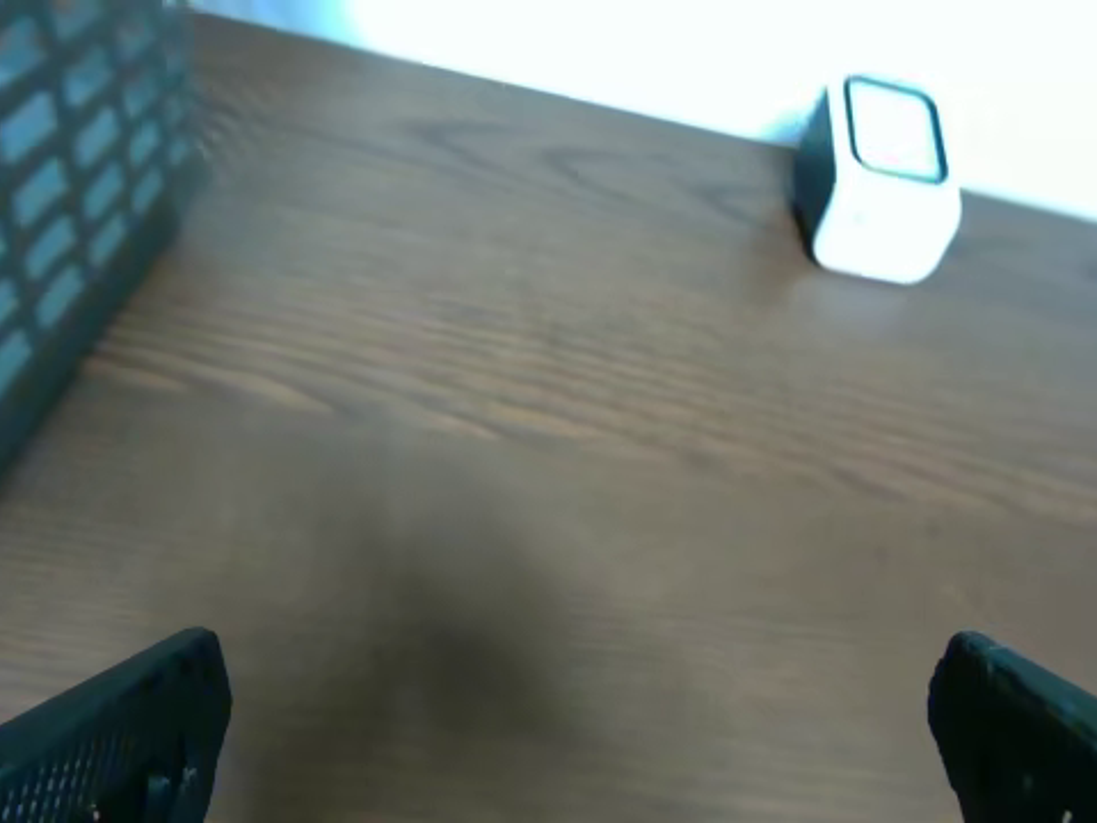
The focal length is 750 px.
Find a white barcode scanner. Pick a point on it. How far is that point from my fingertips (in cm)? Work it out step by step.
Where the fingertips would meet: pixel (567, 676), depth ≈ 9.5 cm
White barcode scanner: pixel (876, 193), depth ≈ 46.1 cm
Forward = object depth − fingertip depth = 46.1 − 9.5 = 36.6 cm
Right of the fingertips ≈ 18.9 cm
Down from the fingertips ≈ -17.1 cm
Total distance = √(forward² + right² + down²) = √(36.6² + 18.9² + (-17.1)²) = 44.6 cm
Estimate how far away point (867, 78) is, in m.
0.490
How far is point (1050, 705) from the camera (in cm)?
7.3
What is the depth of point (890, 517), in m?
0.360
